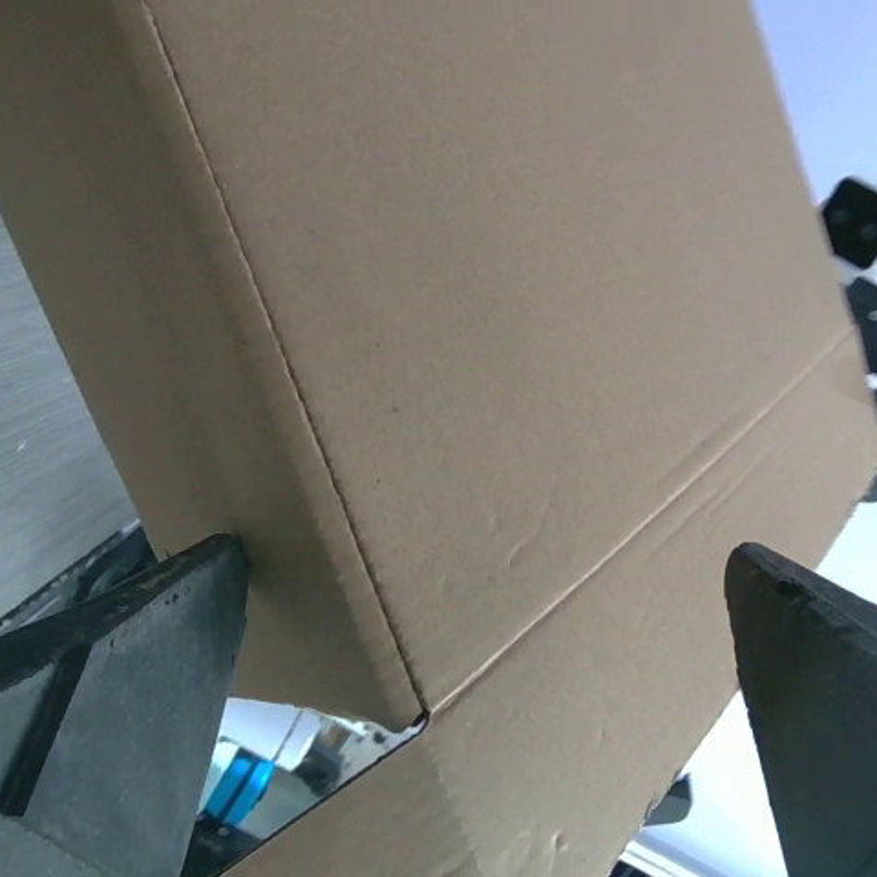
**So is the box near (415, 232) left of the fingers, or right of them?**
Left

**How far to go forward till I'm level with the box? A rough figure will do.**
4 centimetres

